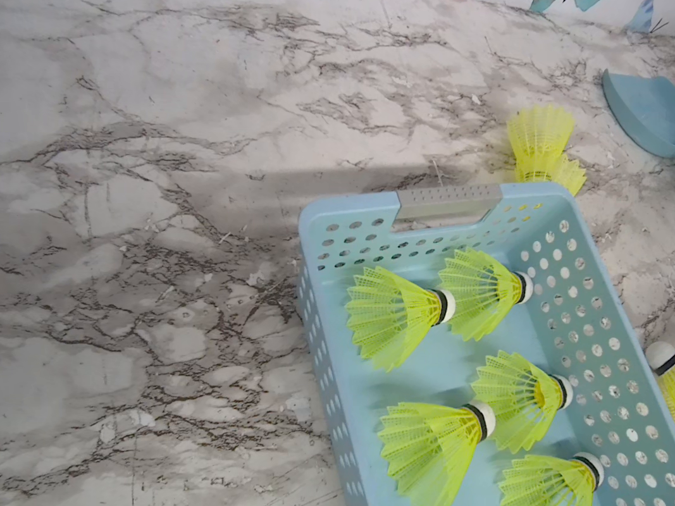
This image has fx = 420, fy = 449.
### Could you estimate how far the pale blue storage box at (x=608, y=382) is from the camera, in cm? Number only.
27.3

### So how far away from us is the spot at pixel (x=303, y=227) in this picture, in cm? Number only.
24.0

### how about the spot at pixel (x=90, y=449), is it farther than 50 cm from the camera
Nope

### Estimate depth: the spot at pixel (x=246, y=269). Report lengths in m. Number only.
0.310

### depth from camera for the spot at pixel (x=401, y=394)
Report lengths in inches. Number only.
11.5

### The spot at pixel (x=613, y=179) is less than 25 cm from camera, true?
Nope

